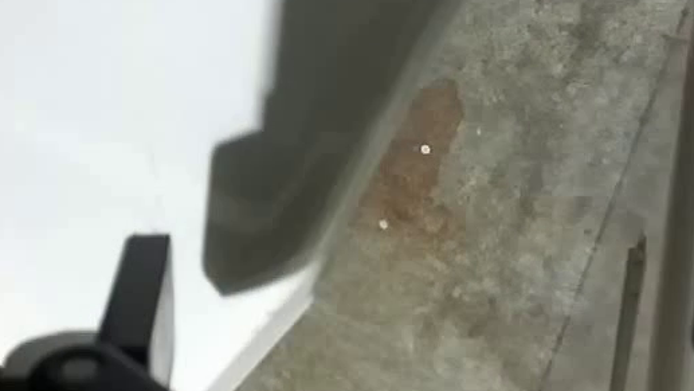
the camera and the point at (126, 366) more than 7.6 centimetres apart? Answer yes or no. yes
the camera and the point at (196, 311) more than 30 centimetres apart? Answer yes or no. no
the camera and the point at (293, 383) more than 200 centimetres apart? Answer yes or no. no
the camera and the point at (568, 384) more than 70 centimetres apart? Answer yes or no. yes
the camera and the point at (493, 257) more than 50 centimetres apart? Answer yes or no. yes
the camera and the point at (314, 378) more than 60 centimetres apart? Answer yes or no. yes
